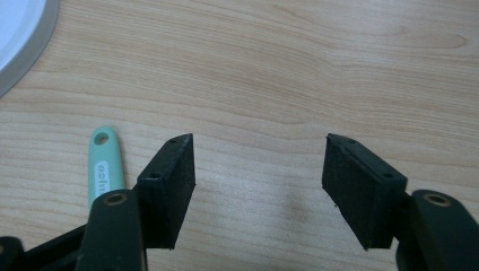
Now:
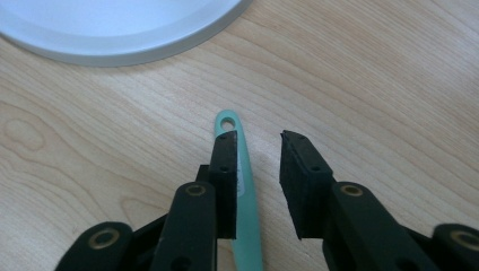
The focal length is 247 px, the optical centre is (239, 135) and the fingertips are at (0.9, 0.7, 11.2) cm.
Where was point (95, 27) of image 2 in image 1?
out of view
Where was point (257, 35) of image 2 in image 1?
[48, 81]
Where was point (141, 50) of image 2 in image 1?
out of view
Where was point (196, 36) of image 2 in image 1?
out of view
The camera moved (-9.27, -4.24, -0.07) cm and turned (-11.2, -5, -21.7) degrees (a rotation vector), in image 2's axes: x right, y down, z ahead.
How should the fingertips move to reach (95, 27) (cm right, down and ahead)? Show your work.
Match in image 1: out of view, so can't triangulate
Depth by eye ~ 13.9 cm
Right of the camera = (x - centre x) * depth / focal length = (95 - 239) * 13.9 / 247 = -8.1 cm
Down from the camera = (y - centre y) * depth / focal length = (27 - 135) * 13.9 / 247 = -6.1 cm
Offset = (right, down, depth) - fingertips = (-8.1, -6.1, 13.9) - (0.9, 0.7, 11.2) = (-9.0, -6.8, 2.7) cm
Would closing now pinch that exact spot? no
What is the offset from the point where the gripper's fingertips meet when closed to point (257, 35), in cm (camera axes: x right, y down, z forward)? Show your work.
Match in image 1: (48, 81)
Lens distortion: small
With the camera's turn undone = (48, 81) rotated by (11.2, 5, 21.7) degrees = (107, -34)
Shift in x = 107 - 257 = -150 px
Pixels from centre = 107 - 239 = -132 px
Depth = (focal length * move right - pixels from centre * move ahead) / shift = (247 * (-9.27) - (-132) * (-0.07)) / (-150) = (-2289.69 - 9.24) / (-150) = -2298.93 / (-150) = 15.3 cm
Right of the camera = (x - centre x) * depth / focal length = (257 - 239) * 15.3 / 247 = 1.1 cm
Down from the camera = (y - centre y) * depth / focal length = (35 - 135) * 15.3 / 247 = -6.2 cm
Offset = (right, down, depth) - fingertips = (1.1, -6.2, 15.3) - (0.9, 0.7, 11.2) = (0.2, -6.9, 4.1) cm
Would closing now pinch that exact spot? no
